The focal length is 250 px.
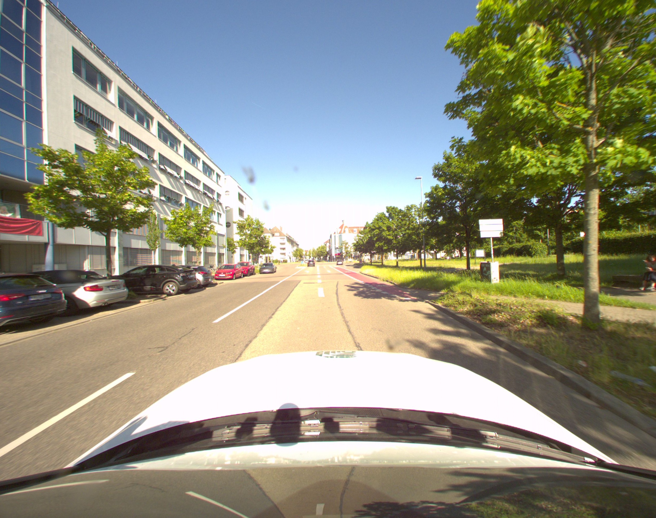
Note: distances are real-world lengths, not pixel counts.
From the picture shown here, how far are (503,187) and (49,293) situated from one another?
39.3ft

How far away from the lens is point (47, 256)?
1599 cm

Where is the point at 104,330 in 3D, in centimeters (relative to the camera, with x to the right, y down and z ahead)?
(-544, 172, 585)

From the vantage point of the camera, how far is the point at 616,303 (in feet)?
20.7

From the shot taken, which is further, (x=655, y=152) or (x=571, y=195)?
(x=571, y=195)

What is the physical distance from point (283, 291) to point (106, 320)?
21.8 feet

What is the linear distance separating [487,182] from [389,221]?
1190 inches

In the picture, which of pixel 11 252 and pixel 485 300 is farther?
pixel 11 252

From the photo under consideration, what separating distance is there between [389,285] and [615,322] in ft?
32.3

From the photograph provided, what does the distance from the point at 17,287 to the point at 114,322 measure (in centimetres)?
208

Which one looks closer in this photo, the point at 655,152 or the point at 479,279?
the point at 655,152

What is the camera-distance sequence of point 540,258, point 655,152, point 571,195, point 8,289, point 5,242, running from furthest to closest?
point 540,258 → point 5,242 → point 571,195 → point 8,289 → point 655,152

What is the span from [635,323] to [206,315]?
31.1 feet

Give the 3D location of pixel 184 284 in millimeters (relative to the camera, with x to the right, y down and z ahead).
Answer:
(-7478, 1342, 12351)

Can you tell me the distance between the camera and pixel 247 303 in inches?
353

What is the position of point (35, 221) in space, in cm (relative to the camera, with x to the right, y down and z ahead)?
(-1844, -221, 1523)

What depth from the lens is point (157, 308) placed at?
28.0 feet

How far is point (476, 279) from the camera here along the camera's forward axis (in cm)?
1089

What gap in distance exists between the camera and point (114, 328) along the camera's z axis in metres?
6.00

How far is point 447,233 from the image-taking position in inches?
777

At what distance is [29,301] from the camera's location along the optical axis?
599 centimetres

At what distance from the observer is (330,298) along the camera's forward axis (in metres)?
9.62

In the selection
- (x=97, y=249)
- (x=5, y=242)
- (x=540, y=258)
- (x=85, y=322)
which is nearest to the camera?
(x=85, y=322)
